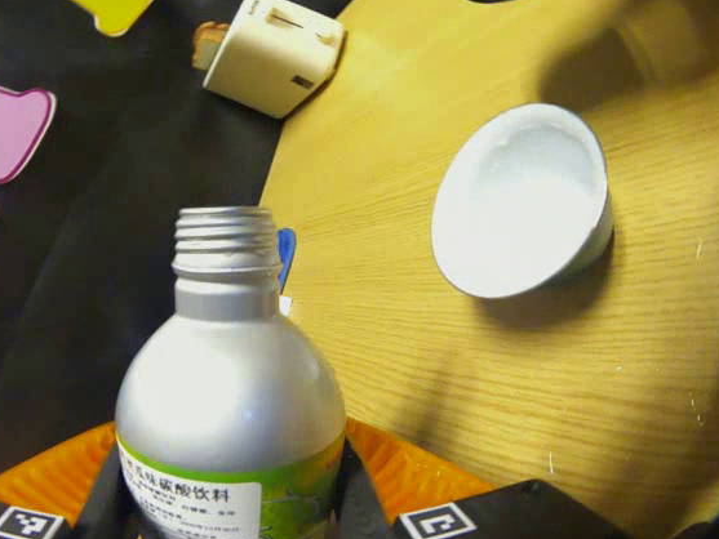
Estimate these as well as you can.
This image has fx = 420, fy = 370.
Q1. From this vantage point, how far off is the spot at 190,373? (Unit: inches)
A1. 2.9

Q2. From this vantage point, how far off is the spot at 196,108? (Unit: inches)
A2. 19.0

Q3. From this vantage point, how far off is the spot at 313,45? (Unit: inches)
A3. 16.6

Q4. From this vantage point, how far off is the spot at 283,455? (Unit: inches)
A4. 2.9

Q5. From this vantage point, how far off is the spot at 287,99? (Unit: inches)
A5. 20.1

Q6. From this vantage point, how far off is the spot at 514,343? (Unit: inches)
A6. 7.0

